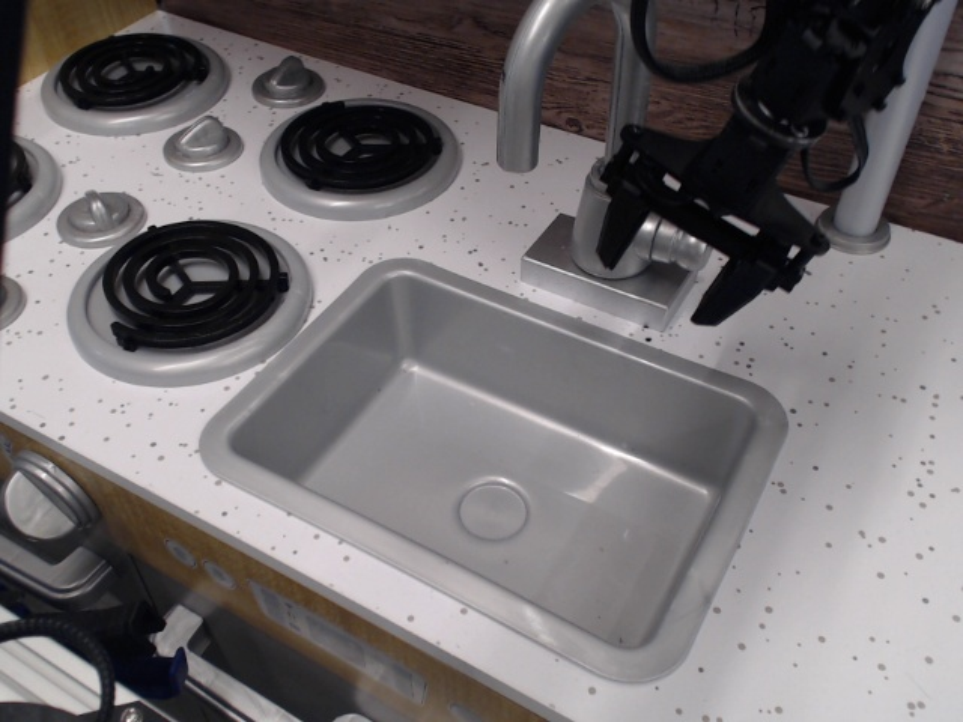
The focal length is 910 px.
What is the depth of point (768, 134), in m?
0.354
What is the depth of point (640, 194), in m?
0.405
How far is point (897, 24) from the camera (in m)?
0.311
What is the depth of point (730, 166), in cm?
38.0
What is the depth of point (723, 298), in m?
0.423
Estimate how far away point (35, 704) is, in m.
0.260
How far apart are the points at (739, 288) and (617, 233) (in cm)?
6.1
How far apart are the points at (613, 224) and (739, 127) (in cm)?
7.7
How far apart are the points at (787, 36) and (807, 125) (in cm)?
3.7
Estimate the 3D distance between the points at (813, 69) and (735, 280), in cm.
10.4
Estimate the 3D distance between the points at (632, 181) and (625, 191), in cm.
0.6
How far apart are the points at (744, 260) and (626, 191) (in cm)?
6.0
